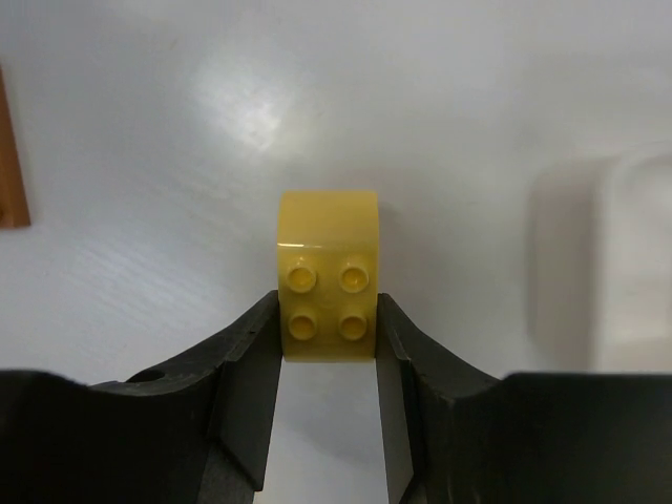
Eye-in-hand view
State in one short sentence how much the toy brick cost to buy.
I can't tell the brick's price from a photo.
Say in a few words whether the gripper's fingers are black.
Yes, they are black.
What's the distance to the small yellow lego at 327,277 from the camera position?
That's 137 millimeters.
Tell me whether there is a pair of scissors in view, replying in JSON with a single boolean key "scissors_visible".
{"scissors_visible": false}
